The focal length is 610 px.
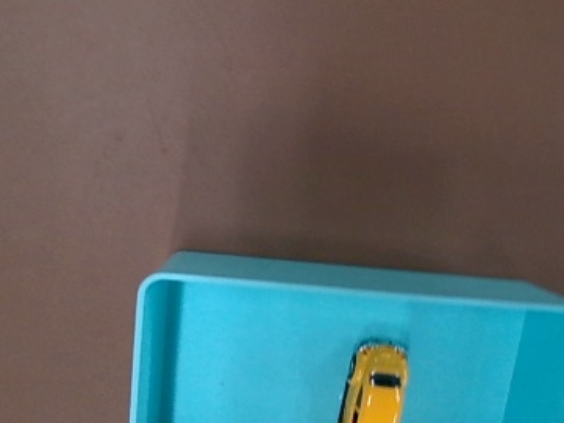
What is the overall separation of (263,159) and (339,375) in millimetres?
186

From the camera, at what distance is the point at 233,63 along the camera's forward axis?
0.443m

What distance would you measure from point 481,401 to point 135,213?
13.02 inches

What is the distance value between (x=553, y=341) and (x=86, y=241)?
36.5 centimetres

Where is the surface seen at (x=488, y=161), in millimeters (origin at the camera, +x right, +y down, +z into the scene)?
(164, -40, 473)

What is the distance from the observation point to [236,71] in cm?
44.3

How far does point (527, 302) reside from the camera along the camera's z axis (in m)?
0.392

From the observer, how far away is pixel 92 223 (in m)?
0.450

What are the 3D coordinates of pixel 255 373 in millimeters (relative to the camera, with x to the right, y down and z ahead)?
(-21, 130, 480)

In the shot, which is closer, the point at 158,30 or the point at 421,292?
the point at 421,292

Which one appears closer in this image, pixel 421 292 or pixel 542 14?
pixel 421 292

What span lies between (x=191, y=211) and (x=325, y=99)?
129 millimetres

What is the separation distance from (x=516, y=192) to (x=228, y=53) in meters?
0.249

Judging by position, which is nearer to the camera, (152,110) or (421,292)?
(421,292)

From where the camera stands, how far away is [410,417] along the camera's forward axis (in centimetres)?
50.2

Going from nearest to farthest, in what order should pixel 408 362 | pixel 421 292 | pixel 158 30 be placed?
pixel 421 292 < pixel 158 30 < pixel 408 362

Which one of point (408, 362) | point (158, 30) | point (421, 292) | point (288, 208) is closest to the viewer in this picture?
point (421, 292)

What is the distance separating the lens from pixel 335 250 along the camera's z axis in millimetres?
471

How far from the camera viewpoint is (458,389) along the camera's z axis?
1.649 feet

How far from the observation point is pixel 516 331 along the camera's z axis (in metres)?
0.498

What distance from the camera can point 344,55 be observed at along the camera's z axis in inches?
17.68

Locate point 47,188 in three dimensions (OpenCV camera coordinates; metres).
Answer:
(-0.164, -0.016, 0.443)

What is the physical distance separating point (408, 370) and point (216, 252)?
18.8 cm
